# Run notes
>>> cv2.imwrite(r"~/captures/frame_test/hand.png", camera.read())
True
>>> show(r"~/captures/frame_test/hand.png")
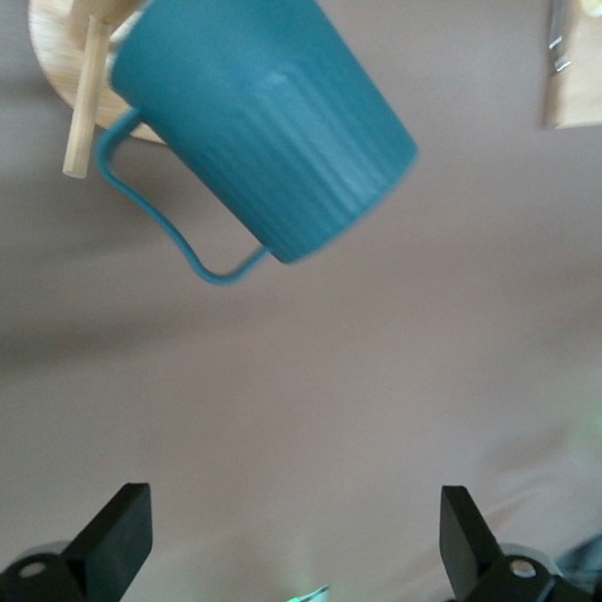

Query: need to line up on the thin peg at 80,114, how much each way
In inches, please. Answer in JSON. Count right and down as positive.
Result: {"right_in": -4.3, "down_in": -5.9}
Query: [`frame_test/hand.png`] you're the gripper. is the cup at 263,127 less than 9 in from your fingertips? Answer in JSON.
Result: {"value": true}
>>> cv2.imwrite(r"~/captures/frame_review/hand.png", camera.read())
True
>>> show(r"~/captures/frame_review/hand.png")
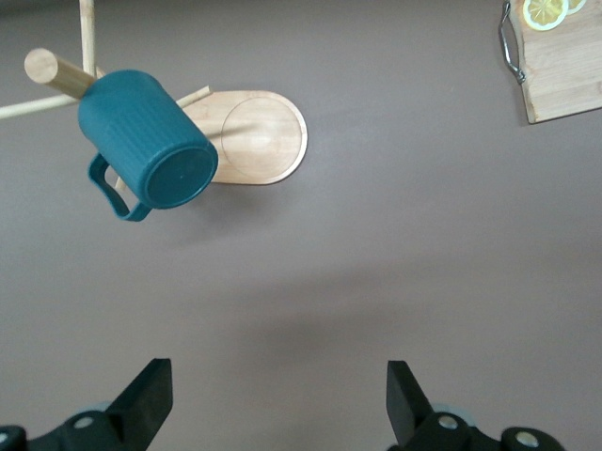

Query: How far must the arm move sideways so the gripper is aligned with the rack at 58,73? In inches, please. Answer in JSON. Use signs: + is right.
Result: {"right_in": -6.7}
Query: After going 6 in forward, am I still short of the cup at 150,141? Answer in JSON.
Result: {"value": false}
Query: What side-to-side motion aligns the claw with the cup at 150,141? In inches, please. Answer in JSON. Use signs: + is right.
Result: {"right_in": -4.1}
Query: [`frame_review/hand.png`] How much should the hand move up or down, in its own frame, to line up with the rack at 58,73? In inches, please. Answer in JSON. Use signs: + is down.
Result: {"down_in": -6.6}
